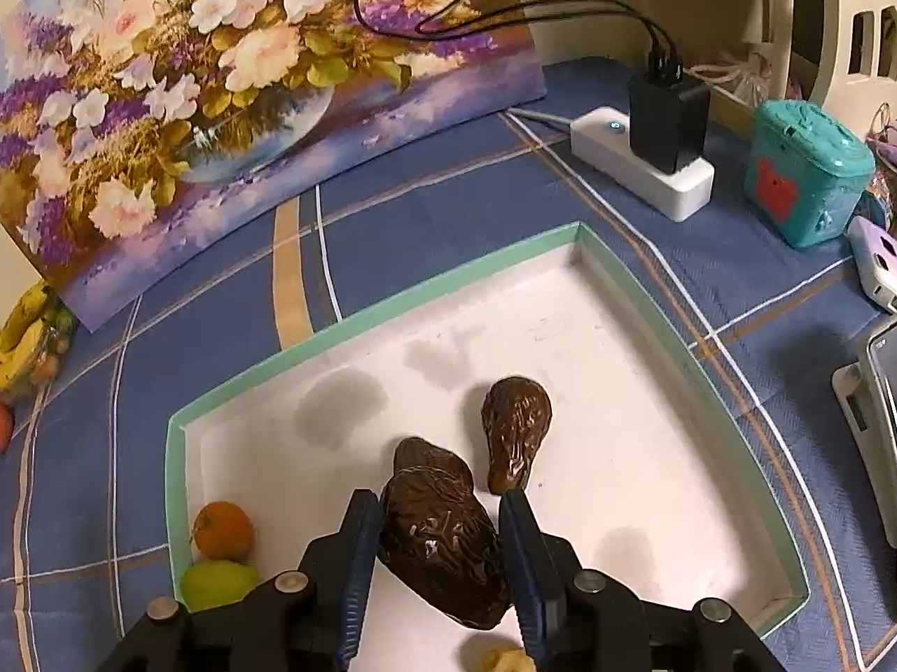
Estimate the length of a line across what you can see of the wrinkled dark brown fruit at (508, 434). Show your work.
Real size ≈ 2.7 cm
Opposite edges: (487, 437), (546, 431)
Size in the image = √((546 - 487)² + (437 - 431)²) = 59 px
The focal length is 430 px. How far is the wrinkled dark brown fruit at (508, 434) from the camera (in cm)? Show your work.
Distance from the camera = focal length · real size / size in the image = 430 · 2.7 / 59 = 19.7 cm
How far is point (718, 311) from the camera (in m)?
0.206
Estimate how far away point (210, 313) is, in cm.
32.5
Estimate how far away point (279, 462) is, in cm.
24.2
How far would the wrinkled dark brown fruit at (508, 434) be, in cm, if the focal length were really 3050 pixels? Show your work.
Distance from the camera = focal length · real size / size in the image = 3050 · 2.7 / 59 = 139.6 cm
